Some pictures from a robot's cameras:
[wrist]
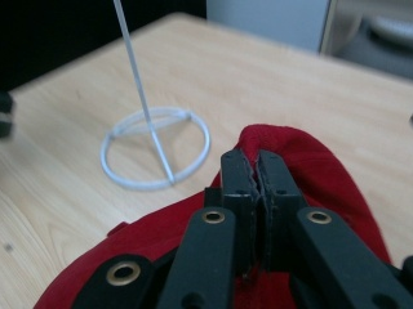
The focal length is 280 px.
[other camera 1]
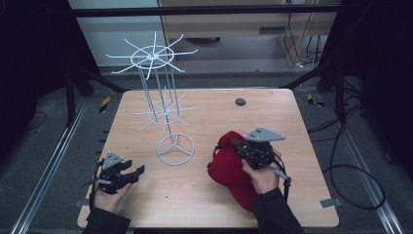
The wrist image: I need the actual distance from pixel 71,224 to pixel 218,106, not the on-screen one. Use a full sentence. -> Taking depth into account, pixel 71,224 and pixel 218,106 are 0.238 meters apart.
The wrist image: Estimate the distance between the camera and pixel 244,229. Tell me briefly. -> The z-distance from the camera to pixel 244,229 is 0.081 meters.
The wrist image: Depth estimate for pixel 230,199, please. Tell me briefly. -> Pixel 230,199 is at a depth of 0.080 meters.
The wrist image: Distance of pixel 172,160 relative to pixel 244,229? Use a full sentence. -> The vector from pixel 244,229 to pixel 172,160 has a length of 0.264 meters.
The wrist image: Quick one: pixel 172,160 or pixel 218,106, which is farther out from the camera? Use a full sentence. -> Of pixel 218,106 and pixel 172,160, the more distant from the viewpoint is pixel 218,106.
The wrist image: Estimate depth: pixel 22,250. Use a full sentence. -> From the look of it, pixel 22,250 is 0.277 meters from the camera.
